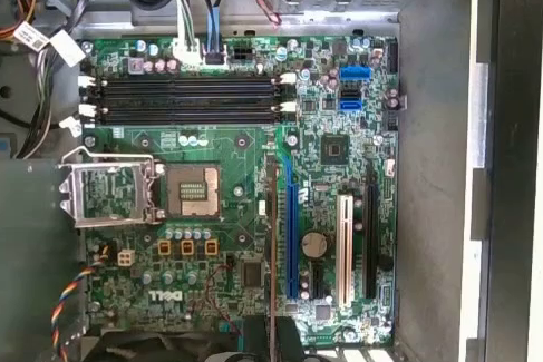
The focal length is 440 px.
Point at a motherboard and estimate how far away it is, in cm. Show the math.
Position in the image: (243, 195)
Opposite edges: (241, 37), (241, 321)
Size in pixels = 321 - 37 = 284 px
Actual size: about 22.2 cm
Depth = focal length * actual size / size in pixels = 440 * 22.2 / 284 = 34.4 cm
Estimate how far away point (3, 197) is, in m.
0.25
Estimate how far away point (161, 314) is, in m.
0.35
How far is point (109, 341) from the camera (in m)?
0.29
